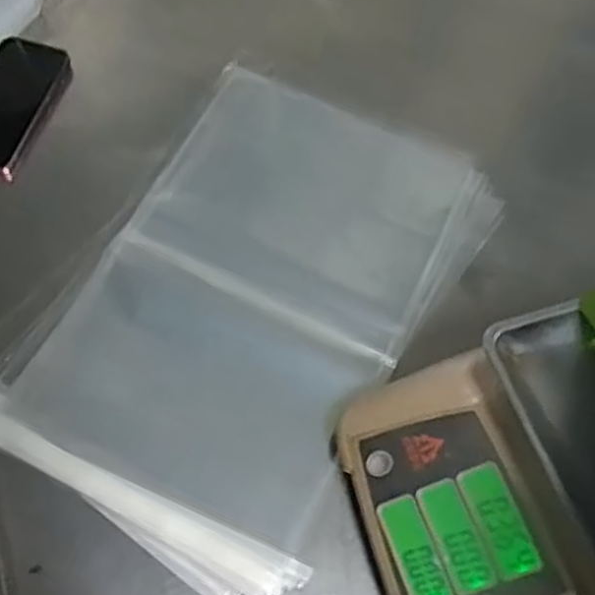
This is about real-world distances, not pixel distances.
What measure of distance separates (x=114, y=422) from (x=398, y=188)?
36.2 cm

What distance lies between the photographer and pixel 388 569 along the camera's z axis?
506 millimetres

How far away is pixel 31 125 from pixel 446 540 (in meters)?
0.51

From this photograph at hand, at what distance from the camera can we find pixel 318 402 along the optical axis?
1.899 feet

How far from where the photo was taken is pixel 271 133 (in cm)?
72.1

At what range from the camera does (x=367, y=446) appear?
0.53 meters

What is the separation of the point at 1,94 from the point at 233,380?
365mm

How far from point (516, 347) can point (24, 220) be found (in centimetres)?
42.2

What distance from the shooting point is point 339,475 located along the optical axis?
55.2 centimetres

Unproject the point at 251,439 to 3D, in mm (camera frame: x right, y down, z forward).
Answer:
(-37, 111, 566)

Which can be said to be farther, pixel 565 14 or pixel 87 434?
pixel 565 14

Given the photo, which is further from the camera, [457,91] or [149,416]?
[457,91]

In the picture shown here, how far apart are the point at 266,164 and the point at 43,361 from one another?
0.934ft

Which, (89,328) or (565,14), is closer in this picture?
(89,328)

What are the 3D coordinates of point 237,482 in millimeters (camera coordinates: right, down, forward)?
(-46, 142, 551)

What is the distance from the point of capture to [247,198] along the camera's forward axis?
2.269 ft

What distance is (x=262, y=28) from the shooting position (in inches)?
30.25

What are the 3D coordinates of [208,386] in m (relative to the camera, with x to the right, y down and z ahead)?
(-0.072, 0.071, 0.578)

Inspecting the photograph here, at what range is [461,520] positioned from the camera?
1.626ft

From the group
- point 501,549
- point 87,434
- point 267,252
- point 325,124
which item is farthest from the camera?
point 325,124

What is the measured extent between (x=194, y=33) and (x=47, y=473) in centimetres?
45.9

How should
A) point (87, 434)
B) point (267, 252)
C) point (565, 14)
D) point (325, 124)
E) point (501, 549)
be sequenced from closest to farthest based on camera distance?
point (501, 549)
point (87, 434)
point (267, 252)
point (325, 124)
point (565, 14)

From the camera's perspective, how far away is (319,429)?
57.0 centimetres
